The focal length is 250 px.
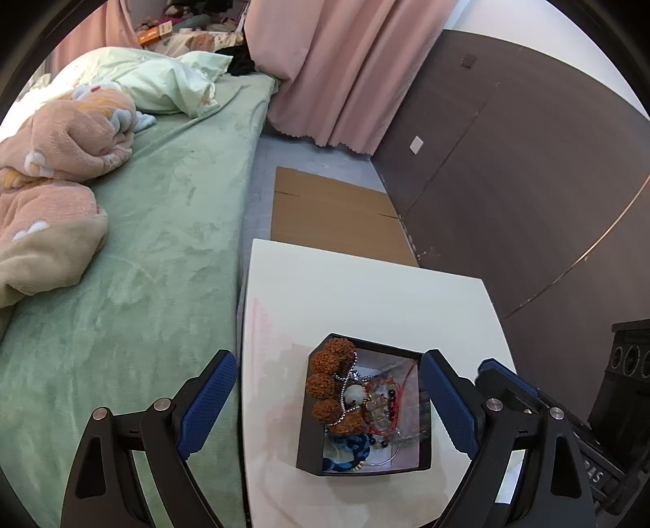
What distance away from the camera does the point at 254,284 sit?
0.873ft

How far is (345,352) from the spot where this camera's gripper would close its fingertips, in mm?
52

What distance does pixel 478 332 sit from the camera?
357mm

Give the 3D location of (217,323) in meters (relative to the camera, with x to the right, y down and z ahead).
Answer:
(-0.108, 0.041, 0.229)

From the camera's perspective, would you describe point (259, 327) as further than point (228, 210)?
No

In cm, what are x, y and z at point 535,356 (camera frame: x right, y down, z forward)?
(63.1, 22.6, 53.4)

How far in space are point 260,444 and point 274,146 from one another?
1527 millimetres

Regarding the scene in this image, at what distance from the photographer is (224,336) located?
0.738ft

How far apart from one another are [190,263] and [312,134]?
4.789 feet

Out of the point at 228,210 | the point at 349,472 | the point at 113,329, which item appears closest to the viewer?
the point at 349,472

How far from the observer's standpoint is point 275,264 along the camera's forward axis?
0.958 ft

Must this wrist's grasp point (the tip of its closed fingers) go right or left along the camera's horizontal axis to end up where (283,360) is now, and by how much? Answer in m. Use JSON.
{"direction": "left", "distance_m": 0.042}

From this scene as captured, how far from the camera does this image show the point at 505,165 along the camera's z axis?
67.2 cm

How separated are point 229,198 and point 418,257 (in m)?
0.988

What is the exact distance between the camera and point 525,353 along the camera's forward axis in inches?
22.53

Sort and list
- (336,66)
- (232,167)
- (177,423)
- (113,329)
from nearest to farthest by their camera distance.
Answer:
(177,423)
(113,329)
(232,167)
(336,66)

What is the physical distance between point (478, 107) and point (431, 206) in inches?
21.84

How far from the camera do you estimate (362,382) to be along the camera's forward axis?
23.7 centimetres

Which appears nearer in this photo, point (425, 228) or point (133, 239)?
point (133, 239)

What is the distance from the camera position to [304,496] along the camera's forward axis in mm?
159

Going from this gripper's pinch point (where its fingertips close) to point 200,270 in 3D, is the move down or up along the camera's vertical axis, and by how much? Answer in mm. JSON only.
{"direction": "up", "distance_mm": 47}

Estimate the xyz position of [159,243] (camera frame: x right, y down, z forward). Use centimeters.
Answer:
(-19.8, -4.6, 24.5)

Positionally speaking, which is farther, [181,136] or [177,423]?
[181,136]

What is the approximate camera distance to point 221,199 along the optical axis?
13.00 inches

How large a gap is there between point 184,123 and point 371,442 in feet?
2.136

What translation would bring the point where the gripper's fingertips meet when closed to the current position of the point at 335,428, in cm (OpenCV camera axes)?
(0.6, 6.3, 1.6)

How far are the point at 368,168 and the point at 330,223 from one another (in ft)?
2.474
